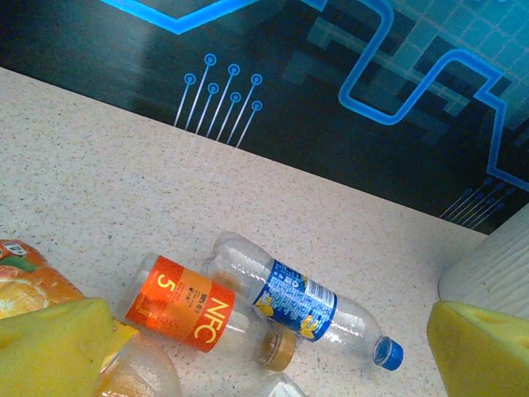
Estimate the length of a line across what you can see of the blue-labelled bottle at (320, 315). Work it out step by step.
Actual size: about 23.0 cm
Edges: (213, 249), (399, 364)
Size in pixels = sqrt((399 - 213)^2 + (364 - 249)^2) = 219 px
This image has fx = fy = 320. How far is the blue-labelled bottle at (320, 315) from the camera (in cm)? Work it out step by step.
Depth = focal length * actual size / size in pixels = 320 * 23.0 / 219 = 33.6 cm
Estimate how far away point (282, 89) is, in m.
0.50
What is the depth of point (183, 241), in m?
0.37
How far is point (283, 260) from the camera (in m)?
0.42
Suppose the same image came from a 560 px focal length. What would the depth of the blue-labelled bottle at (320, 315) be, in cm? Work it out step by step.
Depth = focal length * actual size / size in pixels = 560 * 23.0 / 219 = 58.8 cm
